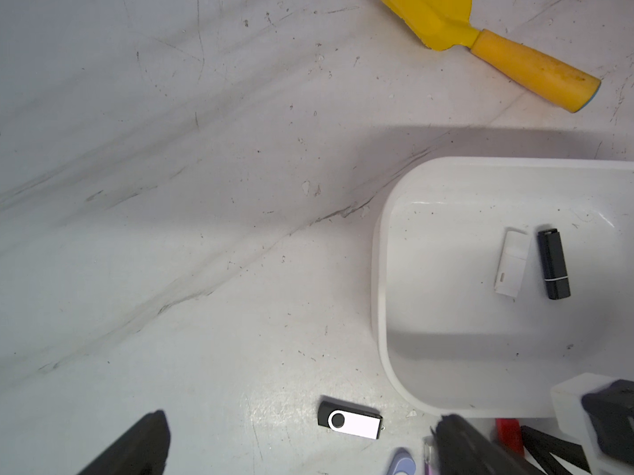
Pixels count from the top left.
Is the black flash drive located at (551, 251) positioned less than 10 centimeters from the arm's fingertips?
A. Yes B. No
B
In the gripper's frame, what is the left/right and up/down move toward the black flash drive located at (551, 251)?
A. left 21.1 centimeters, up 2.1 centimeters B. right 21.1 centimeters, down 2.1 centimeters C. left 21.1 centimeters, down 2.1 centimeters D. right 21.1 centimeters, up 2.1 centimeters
B
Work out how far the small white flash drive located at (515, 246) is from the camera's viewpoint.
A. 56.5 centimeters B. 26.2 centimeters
B
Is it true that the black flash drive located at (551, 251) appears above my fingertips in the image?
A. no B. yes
B
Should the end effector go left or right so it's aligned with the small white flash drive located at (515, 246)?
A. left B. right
B
